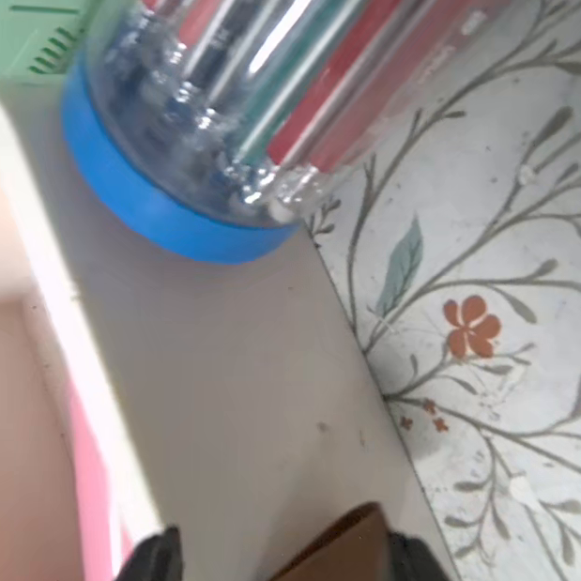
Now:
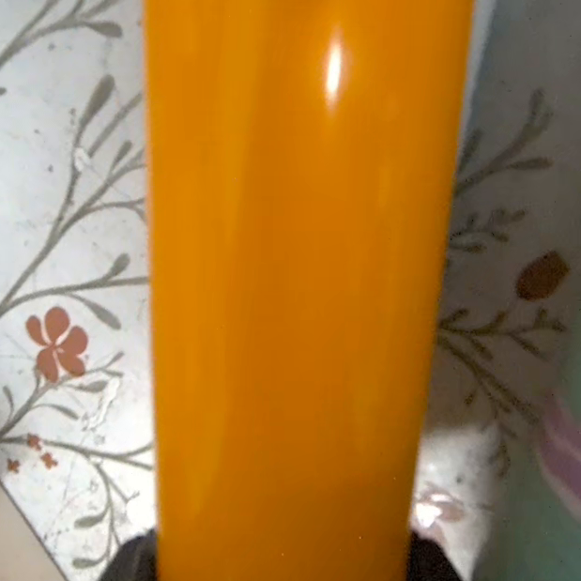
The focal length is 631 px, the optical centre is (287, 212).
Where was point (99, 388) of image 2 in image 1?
[502, 371]
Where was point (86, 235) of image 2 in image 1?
[518, 238]
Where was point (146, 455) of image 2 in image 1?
[541, 439]
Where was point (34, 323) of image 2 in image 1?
[451, 306]
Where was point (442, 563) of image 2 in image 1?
on the gripper
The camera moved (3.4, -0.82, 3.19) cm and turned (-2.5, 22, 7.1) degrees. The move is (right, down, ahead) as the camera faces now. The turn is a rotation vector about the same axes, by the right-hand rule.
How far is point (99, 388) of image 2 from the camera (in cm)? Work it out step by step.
Same point in image 1: (502, 371)
Lens distortion: small, but non-square pixels can throw off triangulation
Depth by eye: about 13.2 cm
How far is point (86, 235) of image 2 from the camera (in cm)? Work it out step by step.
Same point in image 1: (518, 238)
Lens distortion: small
Corrected for the turn = (518, 238) rotated by (2.5, -22, -7.1) degrees = (266, 197)
Shift in x = 266 - 86 = 180 px
Pixels from centre = 266 - 287 = -21 px
Depth = (focal length * move right - pixels from centre * move ahead) / shift = (631 * 3.4 - (-21) * 3.19) / 180 = (2145.4 - (-66.99)) / 180 = 2212.39 / 180 = 12.3 cm
